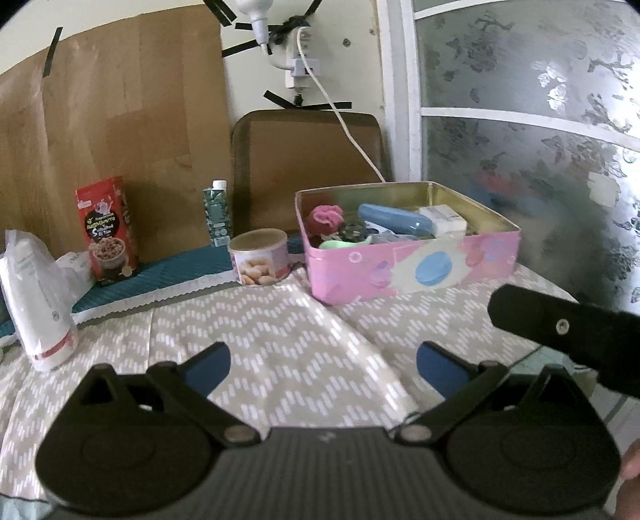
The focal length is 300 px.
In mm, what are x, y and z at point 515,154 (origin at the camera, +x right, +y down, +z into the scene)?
(375, -239, 475)

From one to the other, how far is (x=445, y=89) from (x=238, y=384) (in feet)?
2.357

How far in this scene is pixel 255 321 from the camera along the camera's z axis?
0.329 meters

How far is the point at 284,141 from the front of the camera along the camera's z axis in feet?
1.985

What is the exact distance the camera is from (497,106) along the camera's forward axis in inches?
18.35

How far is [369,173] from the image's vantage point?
0.696 metres

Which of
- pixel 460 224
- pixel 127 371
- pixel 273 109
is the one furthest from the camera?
pixel 273 109

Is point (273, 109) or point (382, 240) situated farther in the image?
point (273, 109)

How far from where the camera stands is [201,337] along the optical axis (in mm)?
309

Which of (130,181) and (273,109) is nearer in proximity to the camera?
(130,181)

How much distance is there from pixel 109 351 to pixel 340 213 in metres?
0.435

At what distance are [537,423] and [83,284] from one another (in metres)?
0.611

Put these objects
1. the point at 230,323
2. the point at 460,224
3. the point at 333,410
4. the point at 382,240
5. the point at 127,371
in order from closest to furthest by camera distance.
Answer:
the point at 333,410, the point at 127,371, the point at 230,323, the point at 382,240, the point at 460,224

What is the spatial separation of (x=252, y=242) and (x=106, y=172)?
1.300 feet

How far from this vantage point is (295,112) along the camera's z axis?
0.594m

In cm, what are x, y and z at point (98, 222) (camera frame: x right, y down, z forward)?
(-40.9, -9.4, 41.2)

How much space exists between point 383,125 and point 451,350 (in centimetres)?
65.4

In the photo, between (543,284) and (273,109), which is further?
(273,109)

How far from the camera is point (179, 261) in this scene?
1.688 feet

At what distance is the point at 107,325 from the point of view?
329 millimetres

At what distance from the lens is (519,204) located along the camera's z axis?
20.08 inches

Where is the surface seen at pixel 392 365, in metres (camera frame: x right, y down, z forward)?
(0.060, 0.084, 0.265)

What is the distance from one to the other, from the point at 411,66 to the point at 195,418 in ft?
2.724
